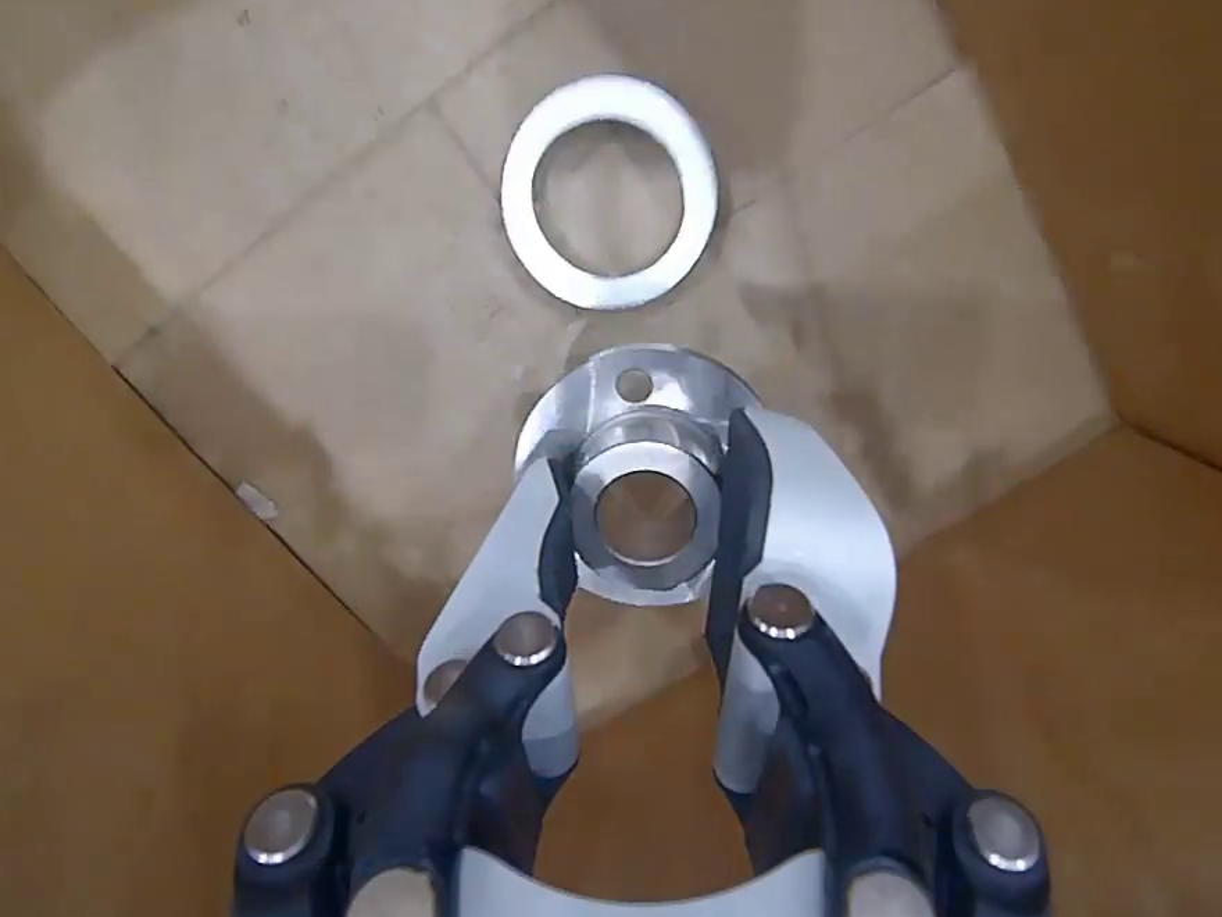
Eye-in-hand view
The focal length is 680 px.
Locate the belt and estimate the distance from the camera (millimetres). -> not in this picture
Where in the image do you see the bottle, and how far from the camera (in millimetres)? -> no bottle in this image
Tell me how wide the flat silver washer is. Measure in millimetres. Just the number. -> 53
